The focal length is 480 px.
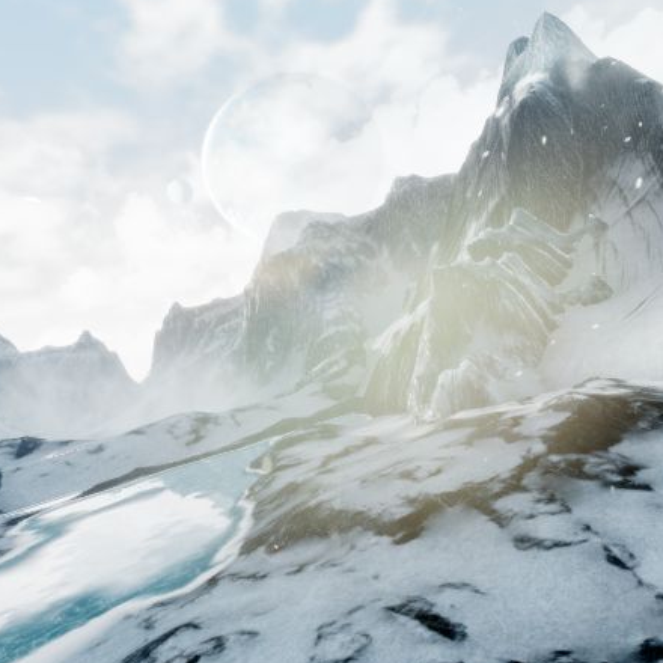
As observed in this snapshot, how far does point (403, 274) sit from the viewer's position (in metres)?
72.7

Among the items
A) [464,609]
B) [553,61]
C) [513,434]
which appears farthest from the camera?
[553,61]

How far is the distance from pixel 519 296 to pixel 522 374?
207 inches

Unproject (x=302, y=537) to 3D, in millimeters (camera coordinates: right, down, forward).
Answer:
(-641, 4407, 11210)

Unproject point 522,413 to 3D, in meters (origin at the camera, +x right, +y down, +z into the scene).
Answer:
(5.63, 2.32, 14.65)

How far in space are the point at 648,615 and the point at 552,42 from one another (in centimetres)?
5675

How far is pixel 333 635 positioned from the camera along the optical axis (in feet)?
22.4

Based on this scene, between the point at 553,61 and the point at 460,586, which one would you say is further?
the point at 553,61

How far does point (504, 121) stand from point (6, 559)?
1903 inches

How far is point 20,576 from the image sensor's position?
16.5m

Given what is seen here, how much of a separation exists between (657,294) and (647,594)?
2003 centimetres

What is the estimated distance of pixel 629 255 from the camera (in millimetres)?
27988

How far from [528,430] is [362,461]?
548cm

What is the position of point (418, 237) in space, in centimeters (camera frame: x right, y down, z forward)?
(1365, -1514, 7453)

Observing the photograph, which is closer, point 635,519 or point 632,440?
point 635,519

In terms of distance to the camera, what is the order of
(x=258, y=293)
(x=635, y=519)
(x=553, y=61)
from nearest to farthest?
(x=635, y=519) → (x=553, y=61) → (x=258, y=293)

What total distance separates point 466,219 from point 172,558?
3635cm

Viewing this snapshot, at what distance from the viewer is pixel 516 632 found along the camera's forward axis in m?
5.99

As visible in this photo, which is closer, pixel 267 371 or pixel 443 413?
pixel 443 413

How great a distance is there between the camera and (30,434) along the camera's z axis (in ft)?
247

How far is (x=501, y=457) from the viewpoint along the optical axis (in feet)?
37.5

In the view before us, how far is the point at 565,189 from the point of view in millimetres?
36879

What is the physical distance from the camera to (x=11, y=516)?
28213 millimetres
